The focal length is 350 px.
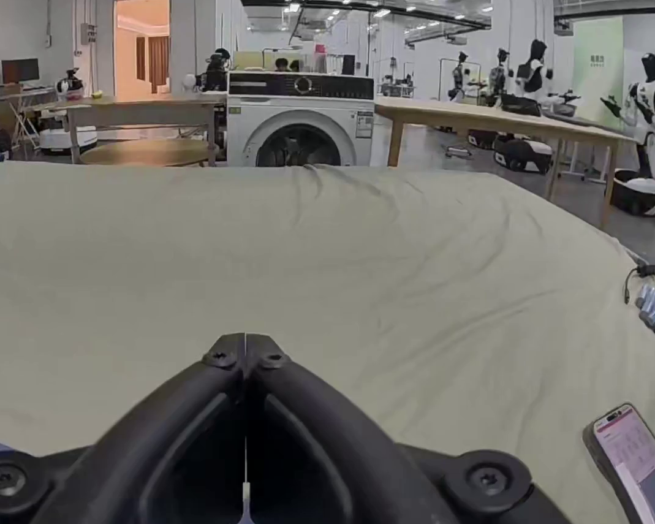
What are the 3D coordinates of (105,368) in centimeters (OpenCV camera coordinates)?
(-19.3, 10.8, 26.9)

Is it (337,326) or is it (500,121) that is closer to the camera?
(337,326)

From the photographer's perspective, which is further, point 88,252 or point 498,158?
point 498,158

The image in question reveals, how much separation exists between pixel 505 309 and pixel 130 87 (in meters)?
7.232

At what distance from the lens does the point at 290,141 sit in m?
1.319

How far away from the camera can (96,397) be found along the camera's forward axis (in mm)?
239

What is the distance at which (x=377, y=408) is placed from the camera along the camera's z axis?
290 millimetres

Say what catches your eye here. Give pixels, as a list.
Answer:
- phone [639,477]

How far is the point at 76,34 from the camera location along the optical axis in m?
3.783

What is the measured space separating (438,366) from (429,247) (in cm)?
26.0

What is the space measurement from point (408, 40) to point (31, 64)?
743.5 centimetres

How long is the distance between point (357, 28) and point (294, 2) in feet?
5.015

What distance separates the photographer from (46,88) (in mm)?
3676

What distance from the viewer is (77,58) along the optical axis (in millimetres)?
4027

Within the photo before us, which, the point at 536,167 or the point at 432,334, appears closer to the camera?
the point at 432,334

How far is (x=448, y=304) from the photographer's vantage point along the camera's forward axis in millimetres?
431

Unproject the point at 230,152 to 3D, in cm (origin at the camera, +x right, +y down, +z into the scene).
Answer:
(-37.7, -42.5, 127.8)

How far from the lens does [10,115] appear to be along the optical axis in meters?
2.848
